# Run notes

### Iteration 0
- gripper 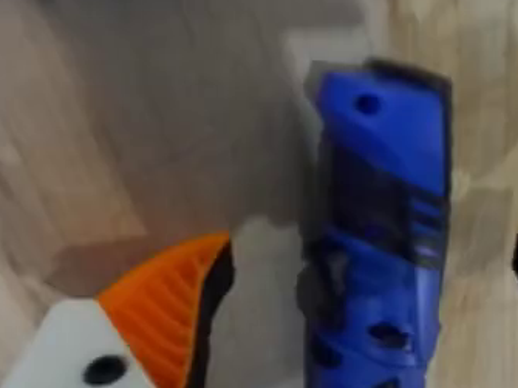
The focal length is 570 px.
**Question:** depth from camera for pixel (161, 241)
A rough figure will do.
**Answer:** Looks like 201 mm.

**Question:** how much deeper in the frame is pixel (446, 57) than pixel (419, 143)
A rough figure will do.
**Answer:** My estimate is 38 mm.

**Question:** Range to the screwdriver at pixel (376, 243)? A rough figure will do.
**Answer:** It's about 168 mm away.

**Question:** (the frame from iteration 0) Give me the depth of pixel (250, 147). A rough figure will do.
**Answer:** 193 mm or so.


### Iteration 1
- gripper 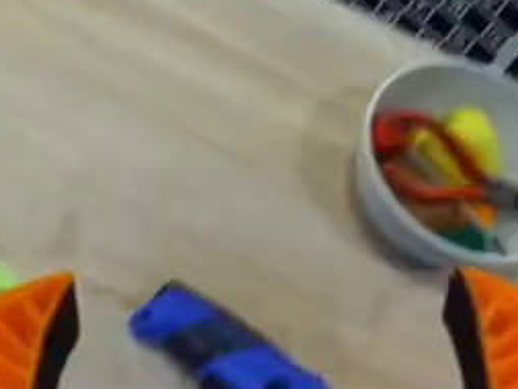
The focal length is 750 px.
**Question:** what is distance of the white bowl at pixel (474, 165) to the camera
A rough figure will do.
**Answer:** Estimated at 502 mm.

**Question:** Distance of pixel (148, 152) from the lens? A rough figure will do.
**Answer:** It's roughly 511 mm from the lens.

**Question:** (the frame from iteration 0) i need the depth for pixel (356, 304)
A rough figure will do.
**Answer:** Maybe 178 mm.

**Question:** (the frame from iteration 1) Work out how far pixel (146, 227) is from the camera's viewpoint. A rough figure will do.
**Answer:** About 485 mm from the camera.

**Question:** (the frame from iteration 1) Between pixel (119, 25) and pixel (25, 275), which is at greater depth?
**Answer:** Pixel (119, 25) lies farther out.

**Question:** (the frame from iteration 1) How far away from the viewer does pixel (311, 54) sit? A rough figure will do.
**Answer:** Its depth is about 589 mm.

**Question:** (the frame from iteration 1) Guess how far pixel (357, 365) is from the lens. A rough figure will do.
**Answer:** It's roughly 479 mm from the lens.

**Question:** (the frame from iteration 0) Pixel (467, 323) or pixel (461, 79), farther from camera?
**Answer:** Pixel (467, 323) is further away.

